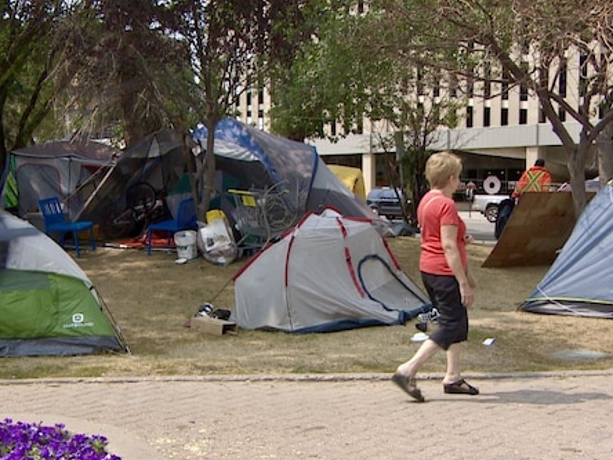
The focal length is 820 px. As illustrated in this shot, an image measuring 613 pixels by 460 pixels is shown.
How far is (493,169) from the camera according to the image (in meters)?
53.0

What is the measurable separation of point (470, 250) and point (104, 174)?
7.46 metres

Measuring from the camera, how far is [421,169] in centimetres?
2150

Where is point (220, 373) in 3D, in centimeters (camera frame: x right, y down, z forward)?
(-72, 119, 675)

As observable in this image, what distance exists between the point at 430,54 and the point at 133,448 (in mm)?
10107

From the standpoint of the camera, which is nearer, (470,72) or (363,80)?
(470,72)

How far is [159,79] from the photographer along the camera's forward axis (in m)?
13.4

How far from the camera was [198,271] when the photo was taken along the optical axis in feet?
43.1

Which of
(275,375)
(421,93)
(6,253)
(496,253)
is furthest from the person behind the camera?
(421,93)

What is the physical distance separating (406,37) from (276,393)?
8182 mm

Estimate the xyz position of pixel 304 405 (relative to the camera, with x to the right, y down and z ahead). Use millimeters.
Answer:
(-15, 1227, 5720)

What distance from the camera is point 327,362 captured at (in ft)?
23.4

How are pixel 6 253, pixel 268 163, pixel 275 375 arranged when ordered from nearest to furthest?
pixel 275 375
pixel 6 253
pixel 268 163

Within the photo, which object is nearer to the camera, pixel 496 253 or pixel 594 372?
pixel 594 372

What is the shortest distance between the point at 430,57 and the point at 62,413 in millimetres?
9501

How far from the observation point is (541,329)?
861cm

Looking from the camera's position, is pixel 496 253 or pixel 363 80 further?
pixel 363 80

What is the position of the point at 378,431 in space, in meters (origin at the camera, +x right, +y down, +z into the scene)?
(0.45, 1.25, 5.07)

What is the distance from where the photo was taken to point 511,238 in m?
12.9

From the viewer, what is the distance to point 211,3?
13215 millimetres

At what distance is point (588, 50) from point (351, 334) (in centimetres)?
621

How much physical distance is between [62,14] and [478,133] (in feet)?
113

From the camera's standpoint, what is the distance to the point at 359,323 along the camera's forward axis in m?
8.75
